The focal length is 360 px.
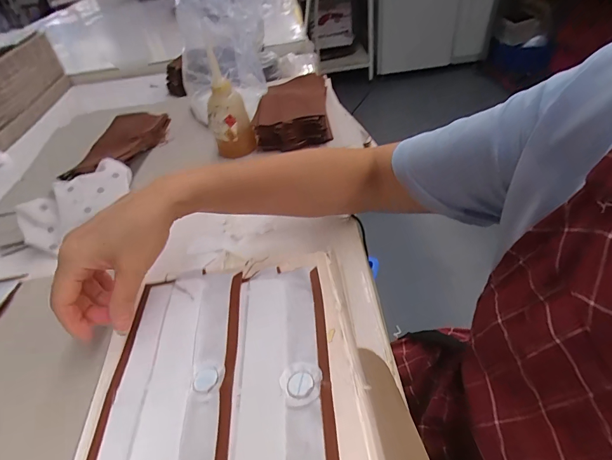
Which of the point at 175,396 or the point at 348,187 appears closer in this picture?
the point at 175,396

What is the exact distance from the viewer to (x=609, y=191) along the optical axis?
8.21 inches

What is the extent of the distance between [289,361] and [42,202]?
1.384ft

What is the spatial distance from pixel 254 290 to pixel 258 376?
9.1 cm

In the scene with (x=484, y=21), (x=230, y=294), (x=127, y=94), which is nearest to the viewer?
(x=230, y=294)

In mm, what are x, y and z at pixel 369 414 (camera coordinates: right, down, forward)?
(47, 136, 264)

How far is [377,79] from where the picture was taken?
2357 mm

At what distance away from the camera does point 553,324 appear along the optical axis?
23.4 centimetres

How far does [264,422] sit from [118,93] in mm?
982

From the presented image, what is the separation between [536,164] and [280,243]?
0.281 m

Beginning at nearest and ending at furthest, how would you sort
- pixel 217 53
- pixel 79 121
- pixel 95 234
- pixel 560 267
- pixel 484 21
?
pixel 560 267
pixel 95 234
pixel 217 53
pixel 79 121
pixel 484 21

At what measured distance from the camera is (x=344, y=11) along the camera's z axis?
8.011ft

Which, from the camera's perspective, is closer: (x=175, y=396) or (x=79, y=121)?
(x=175, y=396)

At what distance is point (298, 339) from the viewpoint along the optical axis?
0.315 meters

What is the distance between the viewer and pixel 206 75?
68.0 centimetres

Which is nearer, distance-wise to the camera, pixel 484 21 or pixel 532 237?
pixel 532 237

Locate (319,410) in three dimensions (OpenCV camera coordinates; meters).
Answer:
(0.010, 0.135, 0.267)

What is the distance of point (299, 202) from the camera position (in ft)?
1.268

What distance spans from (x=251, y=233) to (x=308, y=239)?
0.077m

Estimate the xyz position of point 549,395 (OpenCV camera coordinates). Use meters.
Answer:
(0.159, 0.108, 0.234)

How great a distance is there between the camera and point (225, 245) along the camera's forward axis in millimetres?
451

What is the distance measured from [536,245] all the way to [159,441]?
313 mm

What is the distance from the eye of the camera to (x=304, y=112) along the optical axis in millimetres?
676
